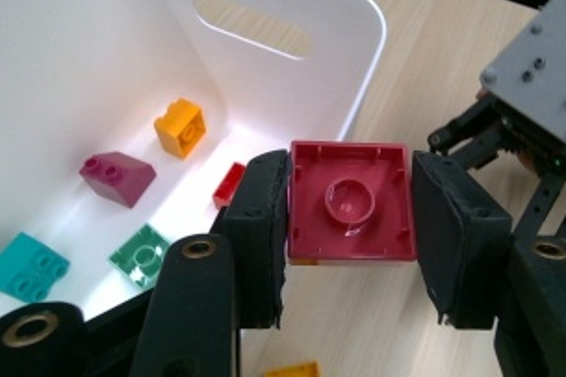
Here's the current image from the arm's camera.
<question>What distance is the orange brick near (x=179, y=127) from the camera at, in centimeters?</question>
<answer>28.9 cm.</answer>
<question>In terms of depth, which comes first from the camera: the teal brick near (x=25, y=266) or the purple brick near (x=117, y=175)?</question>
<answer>The teal brick.</answer>
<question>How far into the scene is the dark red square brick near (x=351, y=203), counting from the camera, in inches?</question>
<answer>3.8 in.</answer>
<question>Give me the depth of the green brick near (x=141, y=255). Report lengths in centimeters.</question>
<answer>25.0 cm.</answer>
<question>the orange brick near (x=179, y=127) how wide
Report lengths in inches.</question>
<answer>1.6 in.</answer>
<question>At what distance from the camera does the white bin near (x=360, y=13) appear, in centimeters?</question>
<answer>20.9 cm.</answer>
